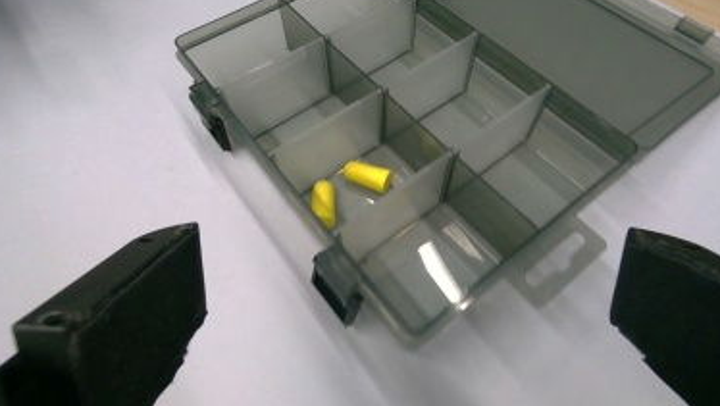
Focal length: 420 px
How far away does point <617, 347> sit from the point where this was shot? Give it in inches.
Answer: 6.9in
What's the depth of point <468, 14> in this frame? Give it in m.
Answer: 0.282m
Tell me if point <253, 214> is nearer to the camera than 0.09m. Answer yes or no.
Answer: no
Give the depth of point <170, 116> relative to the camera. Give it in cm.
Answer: 25.3cm
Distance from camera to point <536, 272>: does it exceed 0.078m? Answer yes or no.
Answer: yes
